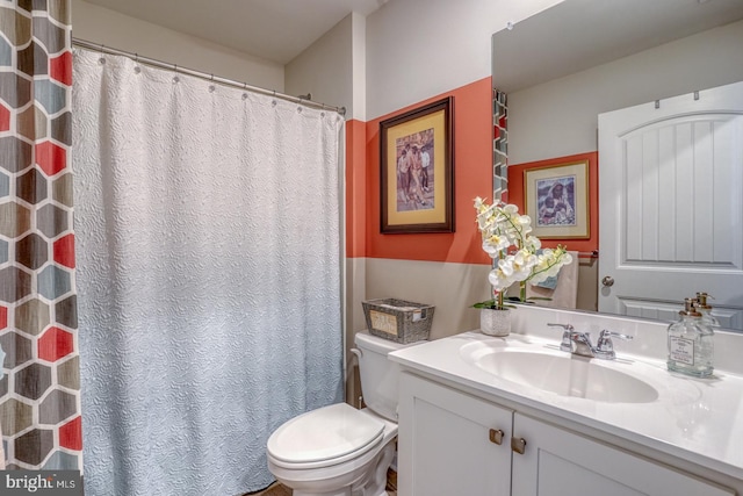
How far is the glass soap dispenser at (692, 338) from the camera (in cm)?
90.3
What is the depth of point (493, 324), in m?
1.284
